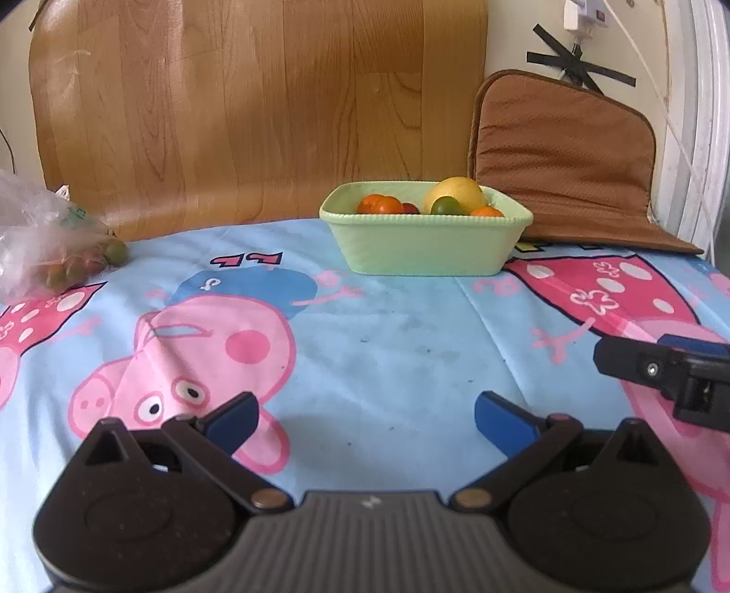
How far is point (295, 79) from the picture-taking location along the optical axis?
38.3 cm

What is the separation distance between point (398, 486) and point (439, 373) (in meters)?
0.070

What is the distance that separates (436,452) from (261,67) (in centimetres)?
47.0

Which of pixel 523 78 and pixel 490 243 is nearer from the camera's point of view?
pixel 490 243

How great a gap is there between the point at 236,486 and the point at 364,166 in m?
0.463

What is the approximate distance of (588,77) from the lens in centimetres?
37.8

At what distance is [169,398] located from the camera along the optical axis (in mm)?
156

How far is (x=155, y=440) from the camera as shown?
80mm

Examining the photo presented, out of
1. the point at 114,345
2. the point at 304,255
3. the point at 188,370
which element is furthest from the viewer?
the point at 304,255

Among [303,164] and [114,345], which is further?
[303,164]

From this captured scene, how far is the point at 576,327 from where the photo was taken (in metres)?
0.204

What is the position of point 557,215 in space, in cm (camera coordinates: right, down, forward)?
(27.0, -11.8, 42.5)

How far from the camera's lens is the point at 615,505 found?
0.043 meters

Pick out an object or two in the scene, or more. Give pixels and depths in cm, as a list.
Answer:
- wooden board [252,108]: 40.2 cm
- yellow lemon [458,194]: 32.2 cm
- pale green bowl [428,247]: 25.4 cm
- tablecloth [386,321]: 22.1 cm

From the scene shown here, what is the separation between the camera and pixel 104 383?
17.1 centimetres

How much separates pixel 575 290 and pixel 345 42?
39.2cm

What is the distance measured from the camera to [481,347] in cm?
19.3

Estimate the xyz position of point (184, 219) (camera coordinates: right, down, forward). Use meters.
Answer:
(-0.269, -0.117, 0.457)
